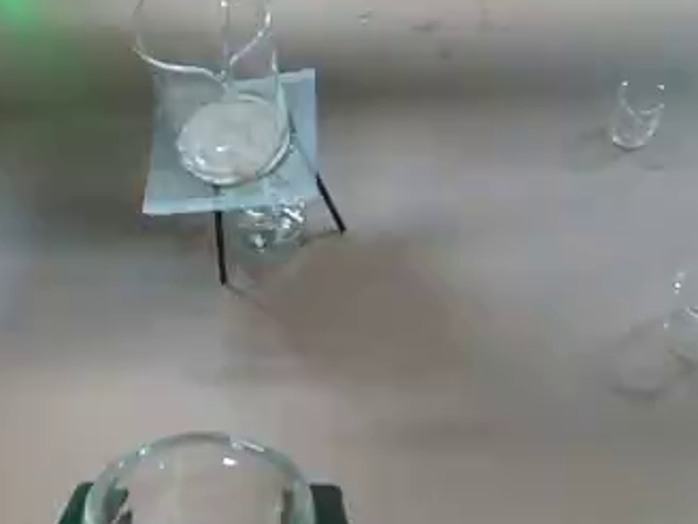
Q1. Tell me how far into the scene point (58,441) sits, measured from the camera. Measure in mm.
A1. ~632 millimetres.

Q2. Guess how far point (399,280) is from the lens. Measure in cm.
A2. ~68.4 centimetres.

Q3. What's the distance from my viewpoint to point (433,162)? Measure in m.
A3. ~0.742 metres.

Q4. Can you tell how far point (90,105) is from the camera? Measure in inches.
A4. ~32.2 inches.

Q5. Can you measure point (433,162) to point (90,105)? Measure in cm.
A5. ~35.5 centimetres.

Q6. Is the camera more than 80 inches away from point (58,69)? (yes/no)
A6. No.

